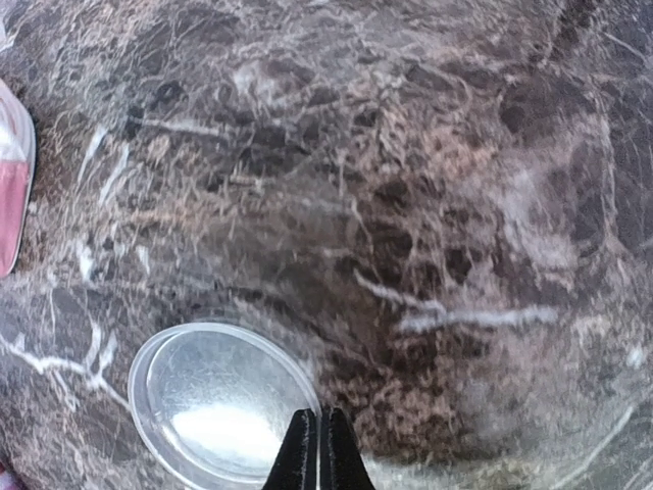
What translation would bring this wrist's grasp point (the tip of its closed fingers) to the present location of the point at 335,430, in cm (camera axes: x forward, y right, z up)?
(-1.5, 0.4, 0.6)

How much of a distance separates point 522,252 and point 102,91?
0.152 meters

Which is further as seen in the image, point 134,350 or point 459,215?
point 134,350

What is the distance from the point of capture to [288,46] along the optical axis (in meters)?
0.093

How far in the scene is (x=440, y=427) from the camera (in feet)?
0.301

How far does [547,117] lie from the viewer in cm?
8.0

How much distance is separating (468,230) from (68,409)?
17.9 cm

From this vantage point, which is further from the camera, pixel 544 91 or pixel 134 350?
pixel 134 350

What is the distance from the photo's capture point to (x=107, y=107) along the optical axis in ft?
0.348

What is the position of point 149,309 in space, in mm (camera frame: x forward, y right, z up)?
(107, -56, -22)

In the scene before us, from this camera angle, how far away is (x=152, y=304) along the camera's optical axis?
0.350ft

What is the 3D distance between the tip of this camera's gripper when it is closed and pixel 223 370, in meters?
0.034

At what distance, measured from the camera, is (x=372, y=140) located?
0.090 meters

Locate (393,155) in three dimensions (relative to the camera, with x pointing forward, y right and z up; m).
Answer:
(0.090, 0.020, 0.024)

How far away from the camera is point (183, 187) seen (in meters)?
0.102

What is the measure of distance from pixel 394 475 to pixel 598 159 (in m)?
0.117

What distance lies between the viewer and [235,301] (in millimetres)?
101

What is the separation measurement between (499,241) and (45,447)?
23.6 centimetres

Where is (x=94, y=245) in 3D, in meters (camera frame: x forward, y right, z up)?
(0.111, -0.082, 0.000)

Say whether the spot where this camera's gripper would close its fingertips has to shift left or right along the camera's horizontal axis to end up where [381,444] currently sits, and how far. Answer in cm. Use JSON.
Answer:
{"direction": "right", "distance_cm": 2.0}

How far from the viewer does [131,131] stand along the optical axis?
0.104m

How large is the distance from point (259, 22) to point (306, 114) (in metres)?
0.037

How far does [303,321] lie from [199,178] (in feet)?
0.172

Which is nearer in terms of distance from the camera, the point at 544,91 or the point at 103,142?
the point at 544,91

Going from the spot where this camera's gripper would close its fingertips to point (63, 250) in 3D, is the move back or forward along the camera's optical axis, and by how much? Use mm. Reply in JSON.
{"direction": "forward", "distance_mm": 21}
